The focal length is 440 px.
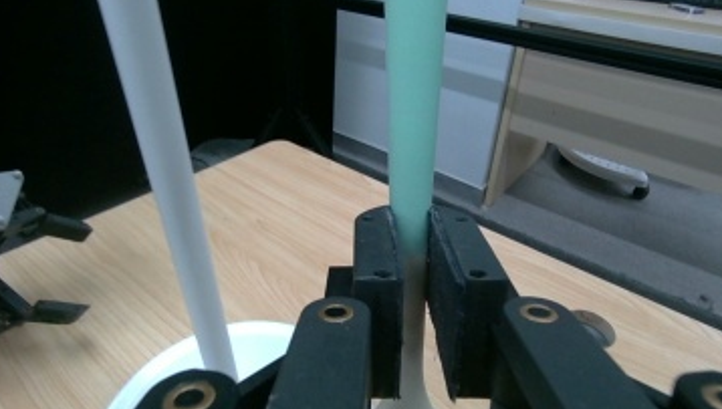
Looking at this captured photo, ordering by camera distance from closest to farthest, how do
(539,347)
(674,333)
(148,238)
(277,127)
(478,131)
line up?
(539,347), (674,333), (148,238), (478,131), (277,127)

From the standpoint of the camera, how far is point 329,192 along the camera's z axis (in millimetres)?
629

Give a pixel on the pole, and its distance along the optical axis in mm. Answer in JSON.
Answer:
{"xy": [162, 164], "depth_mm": 188}

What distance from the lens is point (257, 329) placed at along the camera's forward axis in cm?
40.8

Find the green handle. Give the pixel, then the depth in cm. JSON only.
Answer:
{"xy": [416, 95], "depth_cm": 8.2}

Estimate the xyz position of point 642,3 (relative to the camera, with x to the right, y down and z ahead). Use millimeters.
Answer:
(805, -577, 1238)

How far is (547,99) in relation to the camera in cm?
137.5

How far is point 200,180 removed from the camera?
64.8 cm

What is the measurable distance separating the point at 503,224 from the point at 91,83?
1410 millimetres

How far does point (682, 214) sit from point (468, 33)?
3.936ft

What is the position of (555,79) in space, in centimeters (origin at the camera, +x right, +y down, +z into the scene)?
(59.8, -38.4, 133.5)

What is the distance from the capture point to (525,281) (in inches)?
18.98

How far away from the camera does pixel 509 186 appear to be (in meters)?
1.781

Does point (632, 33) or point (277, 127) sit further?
point (277, 127)

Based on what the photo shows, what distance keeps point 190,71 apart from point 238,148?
376mm

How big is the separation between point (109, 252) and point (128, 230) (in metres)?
0.041

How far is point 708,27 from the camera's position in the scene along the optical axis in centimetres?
103.0

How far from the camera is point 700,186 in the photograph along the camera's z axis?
3.910 ft

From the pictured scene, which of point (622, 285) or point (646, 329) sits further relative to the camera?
point (622, 285)
